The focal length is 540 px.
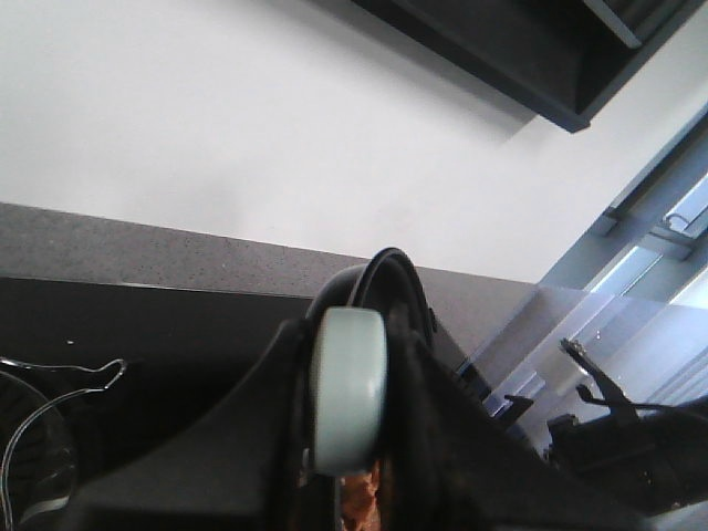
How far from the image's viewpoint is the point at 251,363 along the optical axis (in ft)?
1.682

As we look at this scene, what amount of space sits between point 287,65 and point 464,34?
0.177 m

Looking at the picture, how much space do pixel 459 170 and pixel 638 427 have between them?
48.6 cm

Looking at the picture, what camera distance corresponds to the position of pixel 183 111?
51.5 centimetres

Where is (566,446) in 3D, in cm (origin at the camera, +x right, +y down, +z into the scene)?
(13.8, 13.3, 35.5)

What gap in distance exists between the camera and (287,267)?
2.238 ft

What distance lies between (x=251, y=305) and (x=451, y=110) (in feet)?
1.130

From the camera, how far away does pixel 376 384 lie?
0.323 feet

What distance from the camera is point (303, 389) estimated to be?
100mm

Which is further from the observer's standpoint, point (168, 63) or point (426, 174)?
point (426, 174)

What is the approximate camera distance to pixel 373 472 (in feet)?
0.338

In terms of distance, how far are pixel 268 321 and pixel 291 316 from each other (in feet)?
0.120

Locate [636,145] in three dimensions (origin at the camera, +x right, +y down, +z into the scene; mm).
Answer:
(490, -166, 951)

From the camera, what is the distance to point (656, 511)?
32.1 centimetres

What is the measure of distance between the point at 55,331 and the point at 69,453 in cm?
8.6

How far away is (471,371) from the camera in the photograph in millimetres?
732

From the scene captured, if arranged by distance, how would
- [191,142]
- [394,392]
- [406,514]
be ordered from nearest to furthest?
[406,514]
[394,392]
[191,142]

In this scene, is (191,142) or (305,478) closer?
(305,478)

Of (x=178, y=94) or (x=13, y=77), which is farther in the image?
(x=178, y=94)

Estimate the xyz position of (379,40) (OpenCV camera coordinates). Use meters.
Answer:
(0.026, -0.206, 0.560)

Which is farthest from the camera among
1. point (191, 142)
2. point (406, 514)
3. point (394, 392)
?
point (191, 142)

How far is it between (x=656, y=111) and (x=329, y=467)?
3.229 feet

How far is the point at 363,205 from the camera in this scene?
0.733 metres
